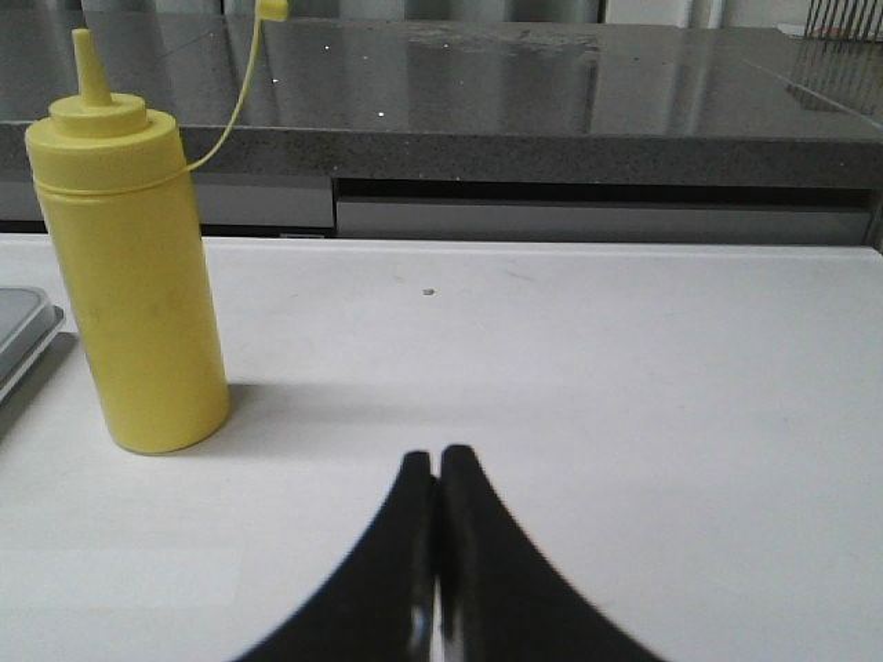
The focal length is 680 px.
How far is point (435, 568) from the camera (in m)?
0.087
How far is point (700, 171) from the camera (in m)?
0.541
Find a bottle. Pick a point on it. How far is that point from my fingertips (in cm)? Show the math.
Where the fingertips would meet: at (454, 501), depth ≈ 11.7 cm
Bottle: at (112, 175), depth ≈ 27.7 cm
Forward = object depth - fingertip depth = 27.7 - 11.7 = 16.0 cm
Right of the fingertips ≈ -13.5 cm
Down from the fingertips ≈ -8.8 cm
Total distance = √(forward² + right² + down²) = √(16.0² + (-13.5)² + (-8.8)²) = 22.7 cm
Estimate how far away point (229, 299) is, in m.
0.494
